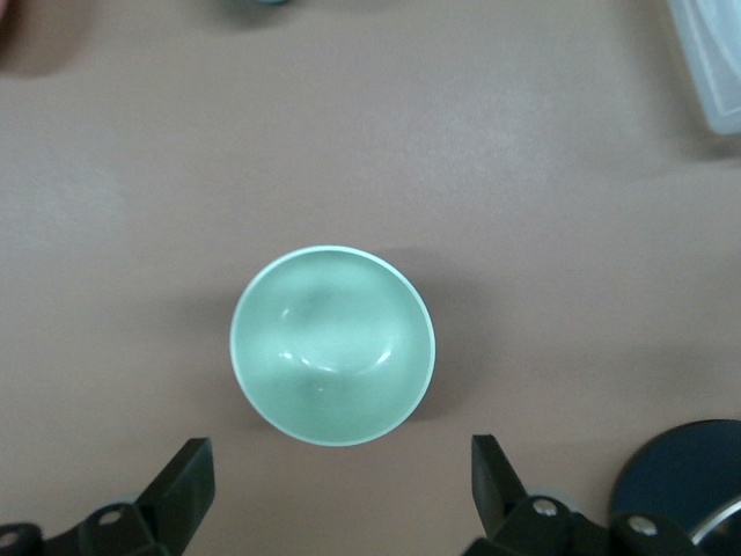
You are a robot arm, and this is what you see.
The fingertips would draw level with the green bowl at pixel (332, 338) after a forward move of 181 mm.
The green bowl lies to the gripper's left.
